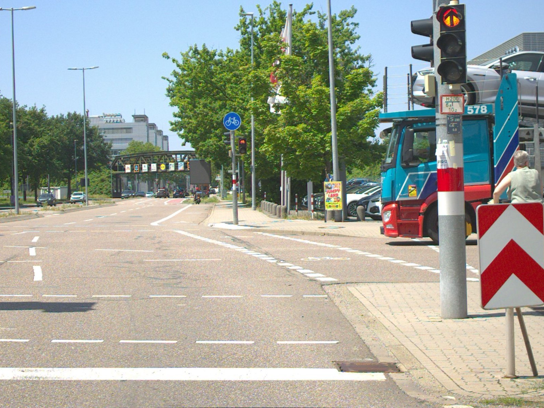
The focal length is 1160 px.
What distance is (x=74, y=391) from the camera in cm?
836

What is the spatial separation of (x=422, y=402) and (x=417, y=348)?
92.5 inches

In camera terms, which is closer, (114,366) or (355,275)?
(114,366)

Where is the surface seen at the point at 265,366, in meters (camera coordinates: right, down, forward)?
(-0.05, 1.30, 9.41)

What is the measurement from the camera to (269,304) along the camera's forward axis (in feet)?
46.0

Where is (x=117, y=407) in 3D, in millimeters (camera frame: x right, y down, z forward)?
(-1038, 1355, 7795)

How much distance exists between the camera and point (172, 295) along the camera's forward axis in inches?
593

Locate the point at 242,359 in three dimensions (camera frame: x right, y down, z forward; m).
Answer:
(-0.24, 1.30, 9.78)

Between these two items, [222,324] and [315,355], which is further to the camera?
[222,324]

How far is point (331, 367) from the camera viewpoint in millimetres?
9521

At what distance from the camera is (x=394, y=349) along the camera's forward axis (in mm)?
10582

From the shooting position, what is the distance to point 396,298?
14457 millimetres

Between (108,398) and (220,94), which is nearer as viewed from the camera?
(108,398)

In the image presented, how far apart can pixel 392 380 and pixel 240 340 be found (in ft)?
8.20

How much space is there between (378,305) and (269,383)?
5.21m

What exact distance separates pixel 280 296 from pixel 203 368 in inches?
220

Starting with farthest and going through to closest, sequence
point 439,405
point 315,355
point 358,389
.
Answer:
point 315,355 > point 358,389 > point 439,405

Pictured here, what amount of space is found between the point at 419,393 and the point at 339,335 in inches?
119

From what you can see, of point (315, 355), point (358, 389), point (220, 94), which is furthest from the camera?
point (220, 94)

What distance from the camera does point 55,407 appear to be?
7.74m

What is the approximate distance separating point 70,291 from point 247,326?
4284 mm

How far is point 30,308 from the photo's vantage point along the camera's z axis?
1350cm

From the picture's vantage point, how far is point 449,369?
8.85m
